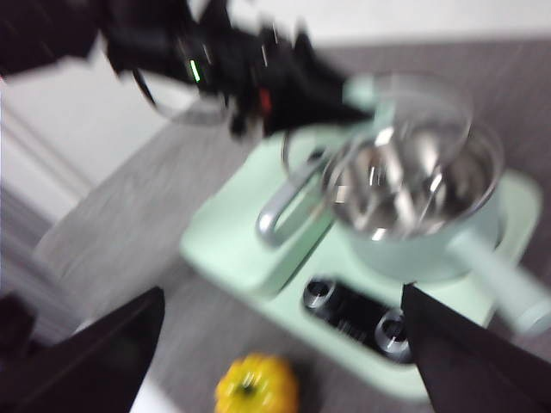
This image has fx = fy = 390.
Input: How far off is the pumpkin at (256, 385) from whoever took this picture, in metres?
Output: ~0.376 metres.
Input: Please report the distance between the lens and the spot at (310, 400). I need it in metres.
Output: ~0.393 metres.
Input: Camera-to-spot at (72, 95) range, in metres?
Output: ~1.330 metres.
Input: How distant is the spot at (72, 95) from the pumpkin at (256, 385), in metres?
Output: ~1.299 metres.
